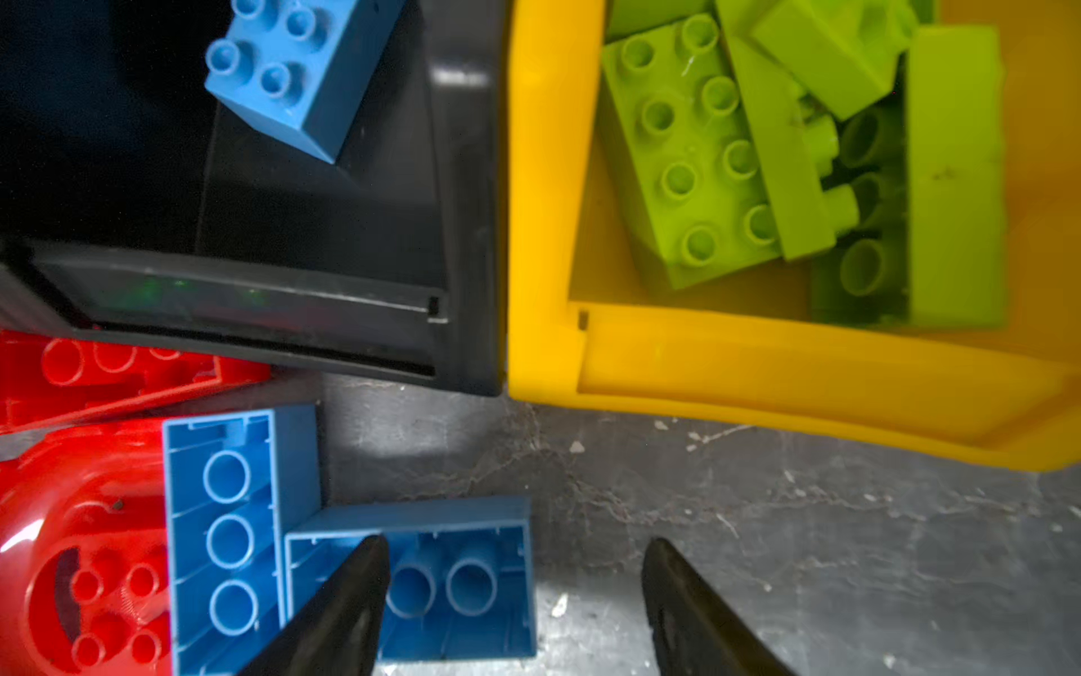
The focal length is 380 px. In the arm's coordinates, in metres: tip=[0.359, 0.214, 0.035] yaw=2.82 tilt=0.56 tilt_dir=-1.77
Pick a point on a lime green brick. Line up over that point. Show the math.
Lime green brick: pixel (839, 43)
Spot straight below the gripper: (514, 545)
Gap right in the picture ≈ 0.070 m
Gap up in the picture ≈ 0.107 m
Picture right, in the arm's axes = (cos(yaw), sin(yaw)) = (cos(2.82), sin(2.82)) = (-0.949, 0.316)
Picture up, in the arm's axes = (-sin(yaw), cos(yaw)) = (-0.316, -0.949)
Move = gap right × picture right + gap up × picture up = 0.070 × (-0.949, 0.316) + 0.107 × (-0.316, -0.949) = (-0.100, -0.079) m
New position = tip + move = (0.359, 0.214) + (-0.100, -0.079) = (0.259, 0.135) m
Distance to move = √((-0.100)² + (-0.079)²) = 0.127 m
Lined up already (within 0.02 m)? 0.127 ≥ 0.02, so no
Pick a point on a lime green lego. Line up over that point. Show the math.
Lime green lego: pixel (921, 273)
Spot straight below the gripper: (514, 545)
Gap right in the picture ≈ 0.089 m
Gap up in the picture ≈ 0.062 m
Picture right, in the arm's axes = (cos(yaw), sin(yaw)) = (cos(2.82), sin(2.82)) = (-0.949, 0.316)
Picture up, in the arm's axes = (-sin(yaw), cos(yaw)) = (-0.316, -0.949)
Move = gap right × picture right + gap up × picture up = 0.089 × (-0.949, 0.316) + 0.062 × (-0.316, -0.949) = (-0.104, -0.031) m
New position = tip + move = (0.359, 0.214) + (-0.104, -0.031) = (0.255, 0.183) m
Distance to move = √((-0.104)² + (-0.031)²) = 0.109 m
Lined up already (within 0.02 m)? 0.109 ≥ 0.02, so no
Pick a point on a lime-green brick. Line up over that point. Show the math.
Lime-green brick: pixel (670, 118)
Spot straight below the gripper: (514, 545)
Gap right in the picture ≈ 0.040 m
Gap up in the picture ≈ 0.103 m
Picture right, in the arm's axes = (cos(yaw), sin(yaw)) = (cos(2.82), sin(2.82)) = (-0.949, 0.316)
Picture up, in the arm's axes = (-sin(yaw), cos(yaw)) = (-0.316, -0.949)
Move = gap right × picture right + gap up × picture up = 0.040 × (-0.949, 0.316) + 0.103 × (-0.316, -0.949) = (-0.071, -0.085) m
New position = tip + move = (0.359, 0.214) + (-0.071, -0.085) = (0.288, 0.129) m
Distance to move = √((-0.071)² + (-0.085)²) = 0.111 m
Lined up already (within 0.02 m)? 0.111 ≥ 0.02, so no
